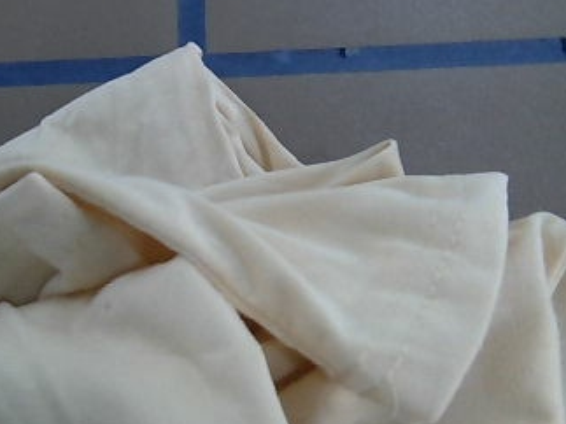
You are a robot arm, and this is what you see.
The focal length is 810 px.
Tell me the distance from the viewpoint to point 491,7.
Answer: about 29.5 cm
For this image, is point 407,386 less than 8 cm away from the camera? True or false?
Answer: false
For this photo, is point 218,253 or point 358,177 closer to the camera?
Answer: point 218,253
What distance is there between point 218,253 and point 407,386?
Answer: about 5.1 cm
